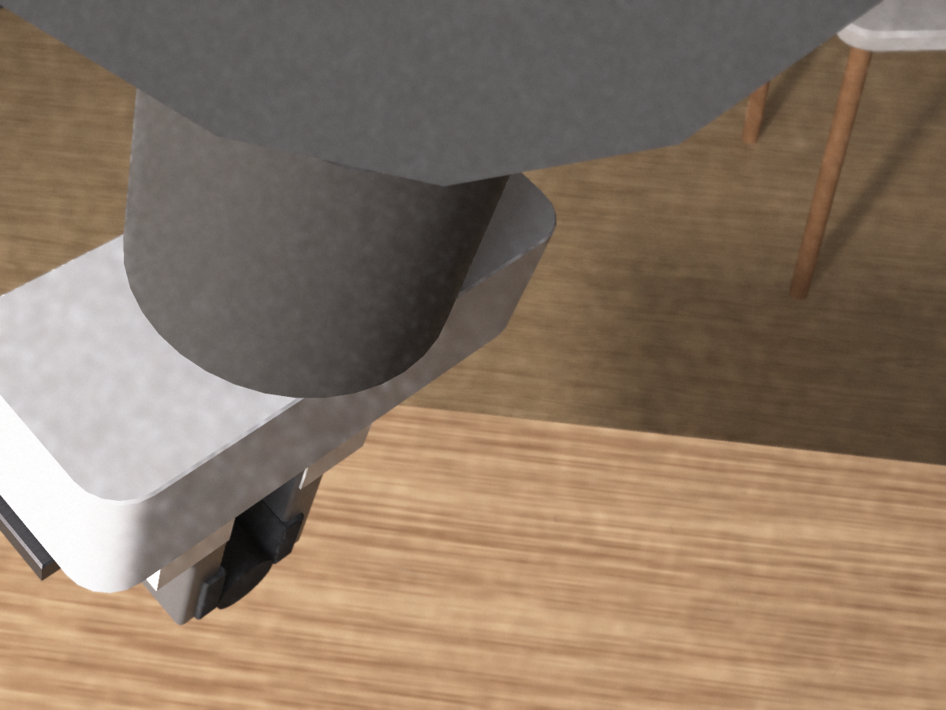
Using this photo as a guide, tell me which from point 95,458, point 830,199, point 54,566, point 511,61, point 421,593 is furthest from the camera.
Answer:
point 830,199

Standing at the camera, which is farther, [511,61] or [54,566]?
[54,566]

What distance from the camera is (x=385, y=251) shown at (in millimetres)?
192

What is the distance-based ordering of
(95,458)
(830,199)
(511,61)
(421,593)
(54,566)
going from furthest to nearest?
1. (830,199)
2. (421,593)
3. (54,566)
4. (95,458)
5. (511,61)

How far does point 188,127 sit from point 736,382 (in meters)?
1.698

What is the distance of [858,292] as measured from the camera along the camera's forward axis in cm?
195.5

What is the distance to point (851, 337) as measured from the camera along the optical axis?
6.199ft

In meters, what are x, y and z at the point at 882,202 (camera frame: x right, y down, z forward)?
(0.661, -0.246, 2.101)

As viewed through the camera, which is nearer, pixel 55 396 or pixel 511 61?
pixel 511 61

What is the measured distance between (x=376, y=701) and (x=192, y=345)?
45.5 cm

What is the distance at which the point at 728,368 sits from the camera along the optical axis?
6.054 feet

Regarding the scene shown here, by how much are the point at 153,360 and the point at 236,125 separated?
0.331 ft

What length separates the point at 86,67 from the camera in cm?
234.4

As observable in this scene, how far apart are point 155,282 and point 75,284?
0.021 metres

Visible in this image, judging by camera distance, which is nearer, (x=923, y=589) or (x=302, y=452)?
(x=302, y=452)

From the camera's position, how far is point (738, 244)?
202.7cm

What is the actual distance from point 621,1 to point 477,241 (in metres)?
0.108

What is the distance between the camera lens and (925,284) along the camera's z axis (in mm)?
1968

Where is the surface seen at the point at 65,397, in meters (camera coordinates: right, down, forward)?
(-0.067, 0.007, 0.213)

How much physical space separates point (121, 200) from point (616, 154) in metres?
2.067

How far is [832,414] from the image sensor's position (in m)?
1.786

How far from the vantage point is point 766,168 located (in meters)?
2.159

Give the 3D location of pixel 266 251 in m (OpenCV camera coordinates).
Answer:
(-0.030, -0.015, 0.191)
